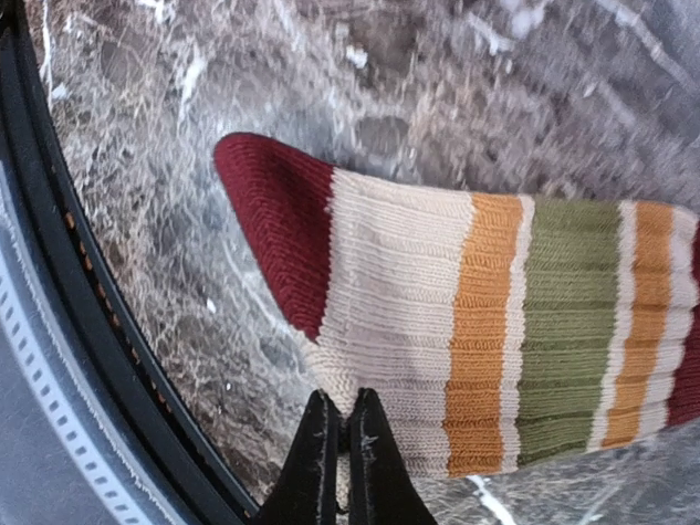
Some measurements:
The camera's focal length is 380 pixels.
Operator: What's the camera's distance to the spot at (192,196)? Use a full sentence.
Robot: Looking through the camera, the spot at (192,196) is about 13.4 centimetres away.
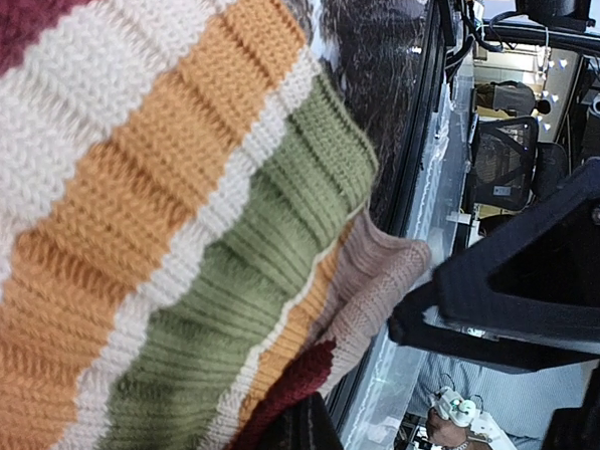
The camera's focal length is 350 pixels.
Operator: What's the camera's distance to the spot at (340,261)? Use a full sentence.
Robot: Looking through the camera, the spot at (340,261) is about 9.4 centimetres away.
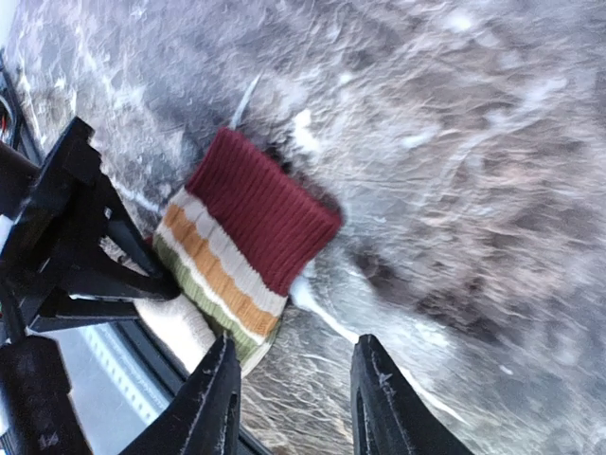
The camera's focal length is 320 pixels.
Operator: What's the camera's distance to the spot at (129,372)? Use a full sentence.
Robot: Looking through the camera, the spot at (129,372) is about 24.2 centimetres away.
